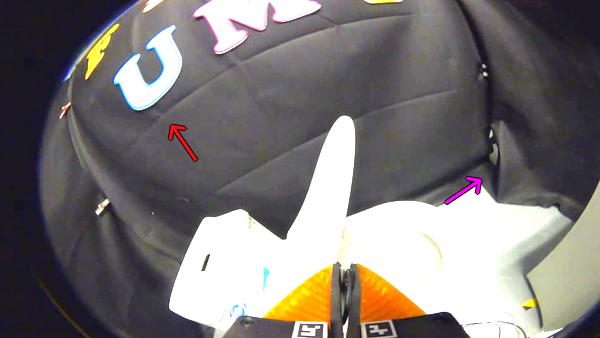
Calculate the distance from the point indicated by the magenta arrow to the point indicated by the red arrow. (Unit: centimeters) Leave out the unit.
140.9
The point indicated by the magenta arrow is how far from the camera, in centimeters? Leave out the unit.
77.5
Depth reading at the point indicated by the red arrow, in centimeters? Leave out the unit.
64.6
